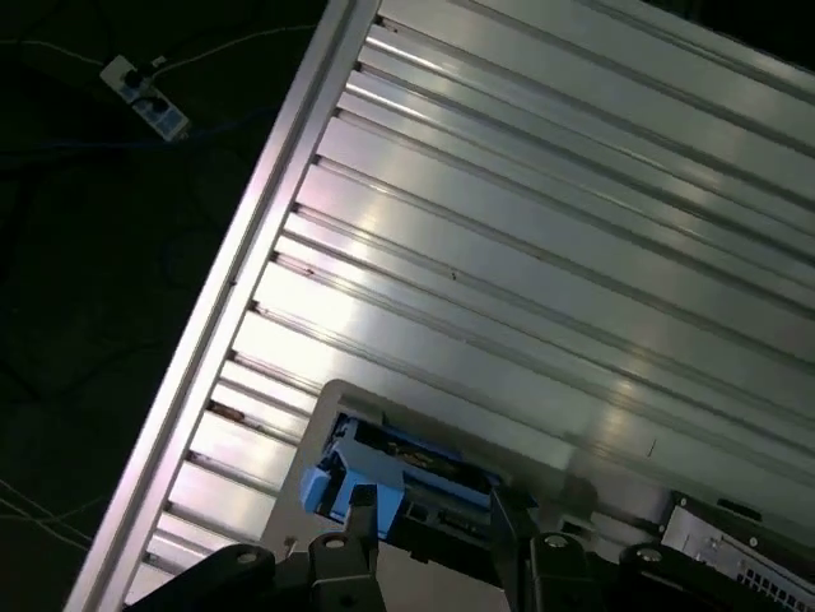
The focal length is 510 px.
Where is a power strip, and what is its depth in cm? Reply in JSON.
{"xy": [171, 124], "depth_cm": 118.5}
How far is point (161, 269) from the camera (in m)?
1.189
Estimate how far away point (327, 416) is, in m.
0.362
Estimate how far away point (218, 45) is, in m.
1.211
